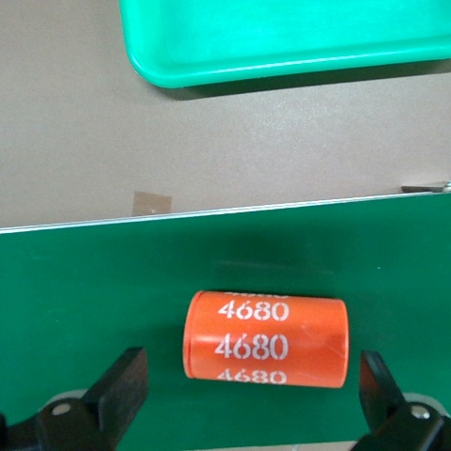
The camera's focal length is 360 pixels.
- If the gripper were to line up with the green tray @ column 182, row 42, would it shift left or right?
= left
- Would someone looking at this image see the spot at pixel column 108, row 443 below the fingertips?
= yes
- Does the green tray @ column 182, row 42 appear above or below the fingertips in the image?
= above
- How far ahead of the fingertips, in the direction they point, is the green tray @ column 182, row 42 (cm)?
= 11.8
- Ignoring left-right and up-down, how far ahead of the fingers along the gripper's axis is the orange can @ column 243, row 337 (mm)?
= 12
